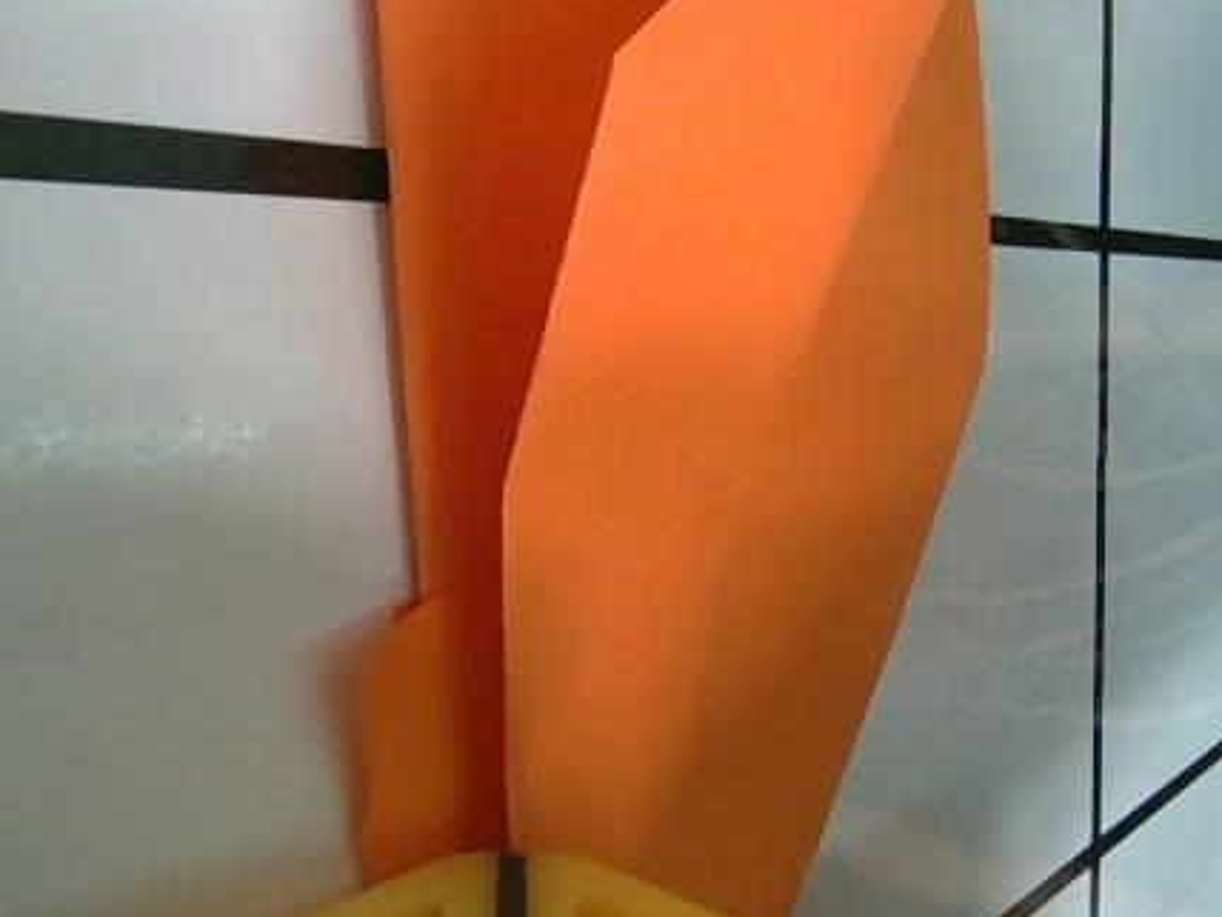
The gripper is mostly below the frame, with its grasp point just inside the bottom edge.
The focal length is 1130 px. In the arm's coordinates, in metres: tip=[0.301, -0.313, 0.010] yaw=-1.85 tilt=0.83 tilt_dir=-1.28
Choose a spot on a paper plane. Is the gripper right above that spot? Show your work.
Paper plane: at (726, 378)
Going straight down, the gripper lands at: (478, 895)
Offset right in the picture ≈ 0.025 m
Offset up in the picture ≈ 0.045 m
Picture right, in the arm's axes = (cos(yaw), sin(yaw)) = (cos(-1.85), sin(-1.85)) = (-0.276, -0.961)
Picture up, in the arm's axes = (-sin(yaw), cos(yaw)) = (0.961, -0.276)
Move = offset right × picture right + offset up × picture up = 0.025 × (-0.276, -0.961) + 0.045 × (0.961, -0.276) = (0.036, -0.036) m
Goal = tip + move = (0.301, -0.313) + (0.036, -0.036) = (0.337, -0.349) m
Length of the move = √(0.036² + (-0.036)²) = 0.051 m
Lined up (within 0.02 m)? 0.051 ≥ 0.02, so no
